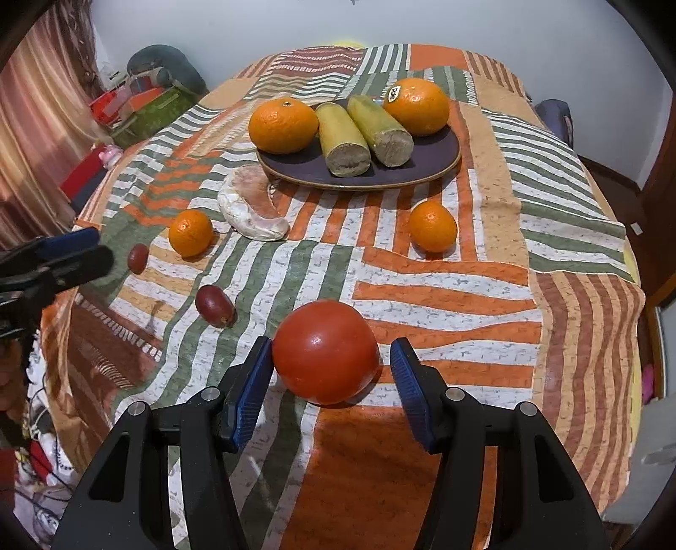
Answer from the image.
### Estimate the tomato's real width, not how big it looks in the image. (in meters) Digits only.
0.043

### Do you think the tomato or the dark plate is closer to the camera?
tomato

